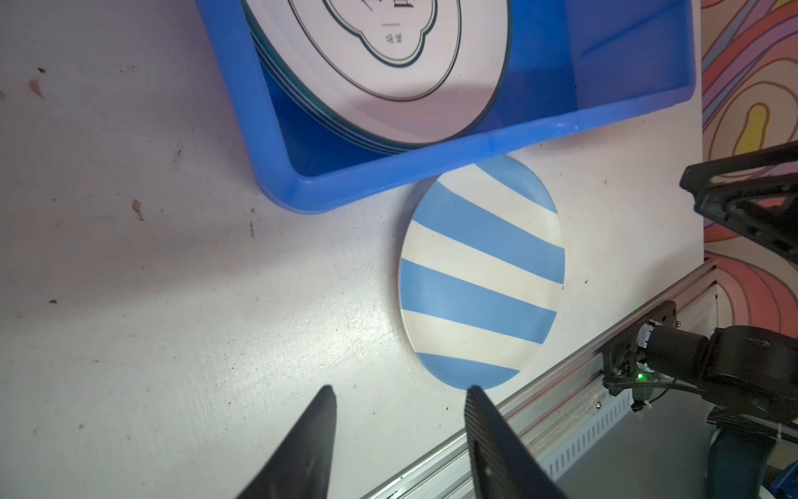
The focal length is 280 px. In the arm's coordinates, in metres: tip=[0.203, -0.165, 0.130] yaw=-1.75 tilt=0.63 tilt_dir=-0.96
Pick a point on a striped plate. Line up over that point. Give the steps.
Striped plate: pixel (481, 277)
Going straight down, the gripper lands at: (320, 316)
Error right in the image ≈ 0.145 m
Error up in the image ≈ 0.018 m
Image right, in the arm's axes = (cos(yaw), sin(yaw)) = (cos(-1.75), sin(-1.75)) = (-0.178, -0.984)
Image up, in the arm's axes = (-sin(yaw), cos(yaw)) = (0.984, -0.178)
Move = error right × image right + error up × image up = 0.145 × (-0.178, -0.984) + 0.018 × (0.984, -0.178) = (-0.008, -0.146) m
Goal = tip + move = (0.203, -0.165) + (-0.008, -0.146) = (0.195, -0.311) m
Length of the move = √((-0.008)² + (-0.146)²) = 0.146 m
Lined up before the move (within 0.02 m)? 0.146 ≥ 0.02, so no
